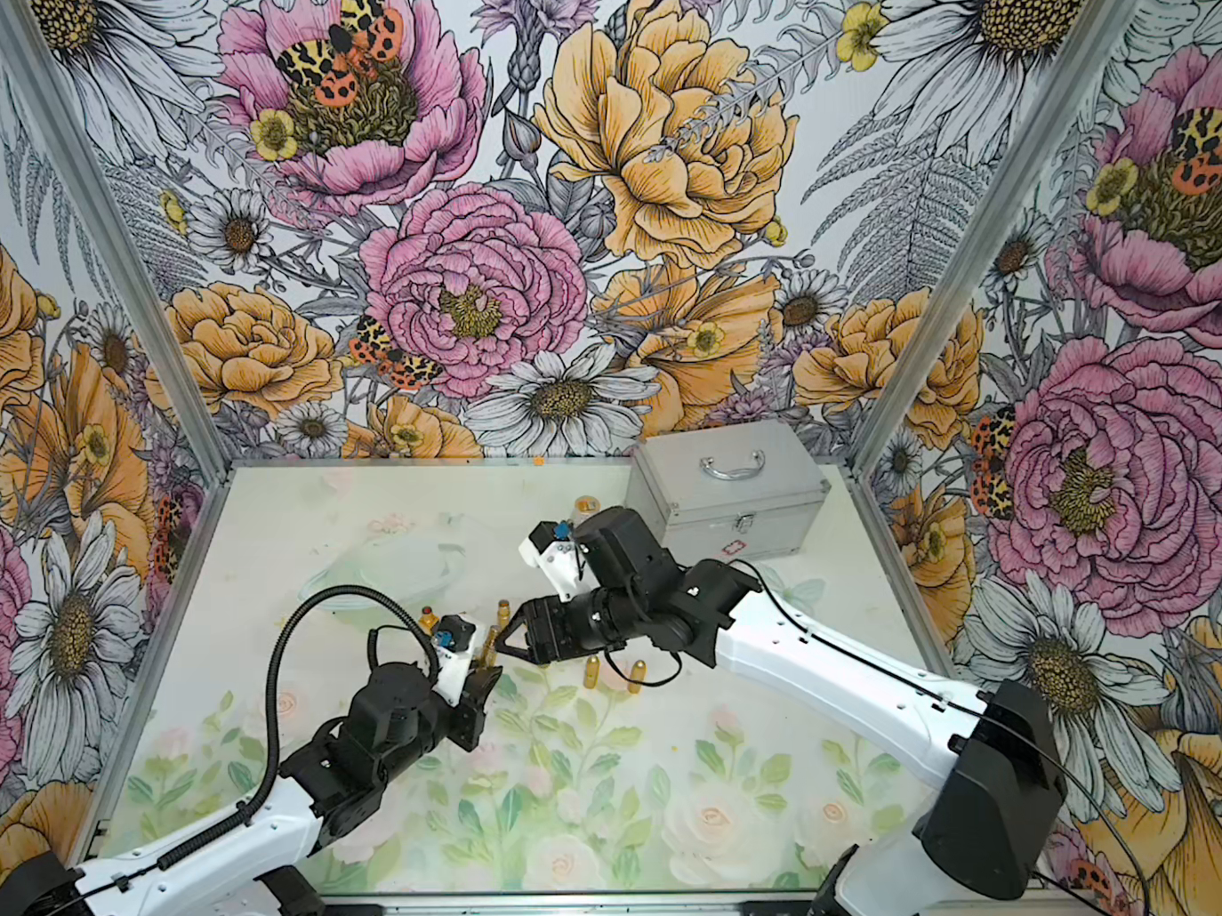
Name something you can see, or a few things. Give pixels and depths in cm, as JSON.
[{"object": "silver metal case", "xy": [762, 484], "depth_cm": 100.4}]
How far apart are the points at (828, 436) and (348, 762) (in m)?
1.032
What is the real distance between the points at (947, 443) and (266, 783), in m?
1.053
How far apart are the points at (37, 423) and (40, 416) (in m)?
0.012
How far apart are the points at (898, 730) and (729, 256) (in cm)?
74.0
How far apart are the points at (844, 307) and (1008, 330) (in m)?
0.216
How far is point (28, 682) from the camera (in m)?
0.788
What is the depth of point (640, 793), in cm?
86.2
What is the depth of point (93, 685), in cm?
90.9
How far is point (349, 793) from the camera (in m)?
0.605
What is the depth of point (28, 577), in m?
0.786
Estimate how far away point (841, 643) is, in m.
0.512
